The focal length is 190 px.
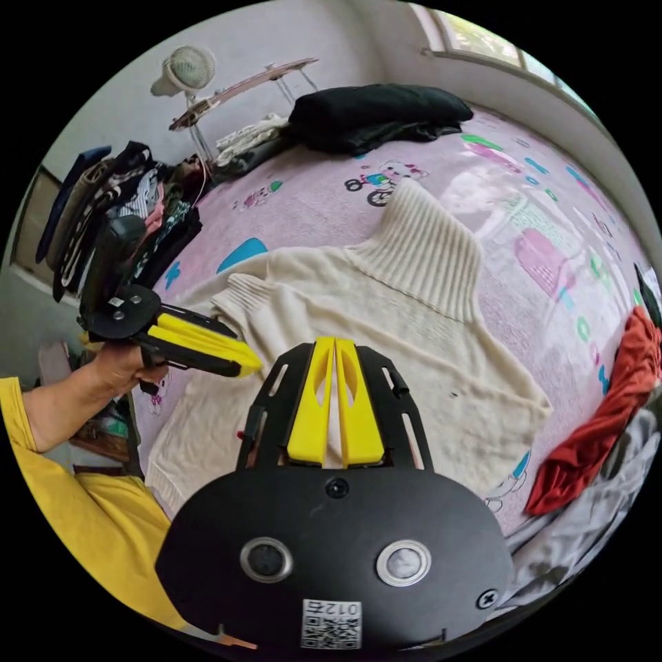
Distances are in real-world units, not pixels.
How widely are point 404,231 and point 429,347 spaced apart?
152mm

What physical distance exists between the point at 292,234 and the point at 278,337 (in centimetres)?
20.4

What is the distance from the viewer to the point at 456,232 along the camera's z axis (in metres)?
0.19

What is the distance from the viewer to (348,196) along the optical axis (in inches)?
12.44

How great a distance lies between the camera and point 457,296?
0.19 m

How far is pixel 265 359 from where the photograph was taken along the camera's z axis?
0.24m

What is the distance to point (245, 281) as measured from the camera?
279 mm

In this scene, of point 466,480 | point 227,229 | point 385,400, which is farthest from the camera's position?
point 227,229

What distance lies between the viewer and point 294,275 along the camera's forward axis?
269 millimetres

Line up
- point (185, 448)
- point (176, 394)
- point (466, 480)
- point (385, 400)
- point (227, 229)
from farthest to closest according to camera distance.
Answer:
1. point (227, 229)
2. point (176, 394)
3. point (185, 448)
4. point (466, 480)
5. point (385, 400)

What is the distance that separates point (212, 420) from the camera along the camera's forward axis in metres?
0.24

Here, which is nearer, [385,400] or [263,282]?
[385,400]

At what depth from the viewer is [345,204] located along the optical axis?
311 mm

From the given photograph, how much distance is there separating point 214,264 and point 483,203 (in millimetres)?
555

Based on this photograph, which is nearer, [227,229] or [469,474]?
[469,474]

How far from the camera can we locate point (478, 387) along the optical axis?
165mm

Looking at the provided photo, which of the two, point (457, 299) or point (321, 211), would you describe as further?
point (321, 211)

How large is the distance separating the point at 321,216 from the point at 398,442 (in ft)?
1.19

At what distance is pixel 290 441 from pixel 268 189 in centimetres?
57.6

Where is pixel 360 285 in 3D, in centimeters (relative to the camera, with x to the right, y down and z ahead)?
(3.7, -6.5, 23.9)

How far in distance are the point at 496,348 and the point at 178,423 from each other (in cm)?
48.2

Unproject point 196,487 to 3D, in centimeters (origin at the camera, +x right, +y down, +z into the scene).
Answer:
(-22.9, 25.6, 21.7)

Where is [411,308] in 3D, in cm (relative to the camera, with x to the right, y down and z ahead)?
(9.1, -3.1, 20.7)
